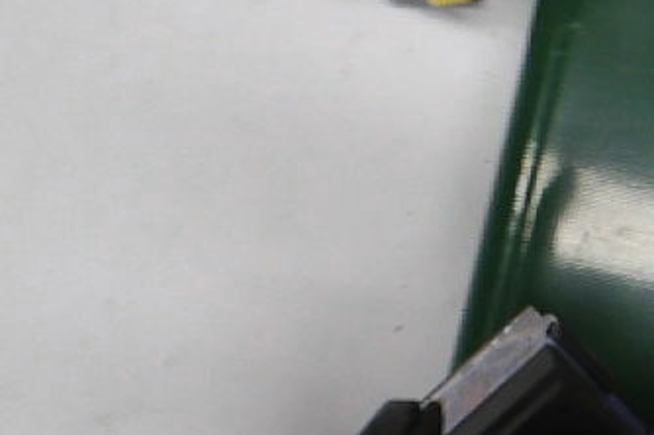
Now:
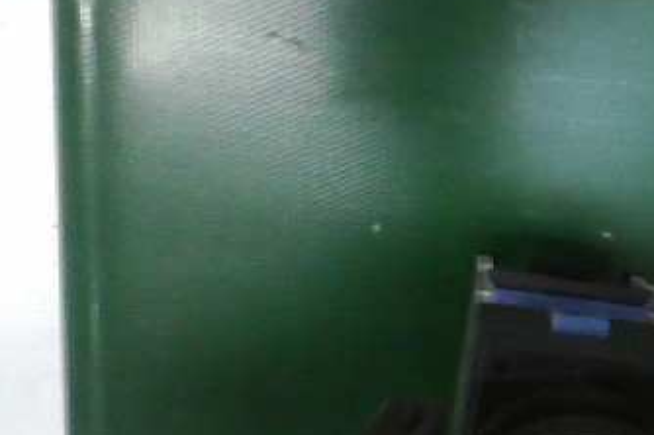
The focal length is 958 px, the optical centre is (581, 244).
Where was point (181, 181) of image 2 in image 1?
[599, 148]
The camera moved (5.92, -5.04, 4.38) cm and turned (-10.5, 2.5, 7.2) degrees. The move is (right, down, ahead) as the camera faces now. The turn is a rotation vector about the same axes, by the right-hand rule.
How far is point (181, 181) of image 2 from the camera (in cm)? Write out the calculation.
Match in image 1: (599, 148)
Lens distortion: small
Without the rotation = (599, 148) rotated by (10.5, -2.5, -7.2) degrees = (533, -33)
Parallax in x = 533 - 181 = 352 px
Pixels from centre = 533 - 581 = -48 px
Depth = (focal length · move right - pixels from centre · move ahead) / parallax = (958 · 5.92 - (-48) · 4.38) / 352 = (5671.36 - (-210.24)) / 352 = 5881.6 / 352 = 16.7 cm
